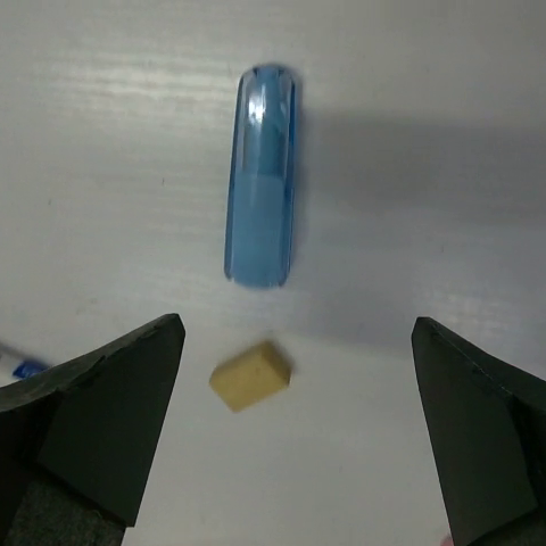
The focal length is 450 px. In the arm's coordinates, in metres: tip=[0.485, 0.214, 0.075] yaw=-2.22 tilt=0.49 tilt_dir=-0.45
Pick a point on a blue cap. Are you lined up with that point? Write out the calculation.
Blue cap: pixel (258, 249)
Spot straight below the gripper: (312, 269)
Offset right in the picture ≈ -0.021 m
Offset up in the picture ≈ 0.011 m
Picture right, in the arm's axes = (cos(yaw), sin(yaw)) = (cos(-2.22), sin(-2.22)) = (-0.605, -0.797)
Picture up, in the arm's axes = (-sin(yaw), cos(yaw)) = (0.797, -0.605)
Move = offset right × picture right + offset up × picture up = -0.021 × (-0.605, -0.797) + 0.011 × (0.797, -0.605) = (0.021, 0.010) m
New position = tip + move = (0.485, 0.214) + (0.021, 0.010) = (0.506, 0.224) m
Distance to move = √(0.021² + 0.010²) = 0.023 m
Lined up (within 0.02 m)? 0.023 ≥ 0.02, so no
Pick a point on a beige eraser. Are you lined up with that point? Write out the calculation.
Beige eraser: pixel (255, 374)
Spot straight below the gripper: (312, 269)
Offset right in the picture ≈ -0.026 m
Offset up in the picture ≈ -0.051 m
Picture right, in the arm's axes = (cos(yaw), sin(yaw)) = (cos(-2.22), sin(-2.22)) = (-0.605, -0.797)
Picture up, in the arm's axes = (-sin(yaw), cos(yaw)) = (0.797, -0.605)
Move = offset right × picture right + offset up × picture up = -0.026 × (-0.605, -0.797) + (-0.051) × (0.797, -0.605) = (-0.025, 0.052) m
New position = tip + move = (0.485, 0.214) + (-0.025, 0.052) = (0.460, 0.266) m
Distance to move = √((-0.025)² + 0.052²) = 0.058 m
Lined up (within 0.02 m)? 0.058 ≥ 0.02, so no
